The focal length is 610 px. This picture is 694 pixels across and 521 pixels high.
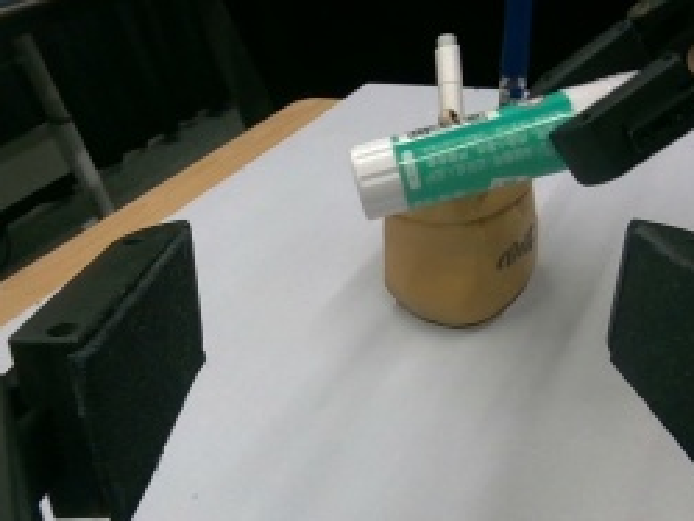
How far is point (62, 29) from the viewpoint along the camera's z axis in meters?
2.175

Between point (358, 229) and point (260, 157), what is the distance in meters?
0.174

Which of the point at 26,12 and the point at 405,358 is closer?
the point at 405,358

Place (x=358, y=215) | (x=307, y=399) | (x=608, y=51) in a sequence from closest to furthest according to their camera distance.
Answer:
(x=608, y=51)
(x=307, y=399)
(x=358, y=215)

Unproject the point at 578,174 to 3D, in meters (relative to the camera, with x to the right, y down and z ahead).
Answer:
(0.073, -0.027, 0.188)

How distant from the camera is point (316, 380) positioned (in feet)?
0.953

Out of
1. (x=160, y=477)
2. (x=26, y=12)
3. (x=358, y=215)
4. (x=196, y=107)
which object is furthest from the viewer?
(x=196, y=107)

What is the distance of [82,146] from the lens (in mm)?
1774

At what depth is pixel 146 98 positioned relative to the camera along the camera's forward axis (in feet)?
8.239

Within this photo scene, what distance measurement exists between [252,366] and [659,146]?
21.2cm

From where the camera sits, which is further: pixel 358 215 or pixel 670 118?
pixel 358 215

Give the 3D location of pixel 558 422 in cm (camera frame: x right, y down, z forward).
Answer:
(8.7, 6.7, 24.3)

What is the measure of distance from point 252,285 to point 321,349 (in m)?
0.082

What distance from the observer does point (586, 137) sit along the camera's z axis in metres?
0.176

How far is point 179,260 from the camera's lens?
9.9 cm

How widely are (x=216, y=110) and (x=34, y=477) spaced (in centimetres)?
291.1

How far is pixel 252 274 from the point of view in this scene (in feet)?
1.251

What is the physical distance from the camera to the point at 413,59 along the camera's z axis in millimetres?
1178

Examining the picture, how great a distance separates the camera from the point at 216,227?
1.452ft

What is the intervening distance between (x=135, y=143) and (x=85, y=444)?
2.619 meters

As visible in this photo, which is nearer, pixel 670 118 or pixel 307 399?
pixel 670 118

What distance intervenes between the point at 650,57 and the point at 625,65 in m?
0.011

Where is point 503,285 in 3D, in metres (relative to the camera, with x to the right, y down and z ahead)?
(0.076, 0.012, 0.291)
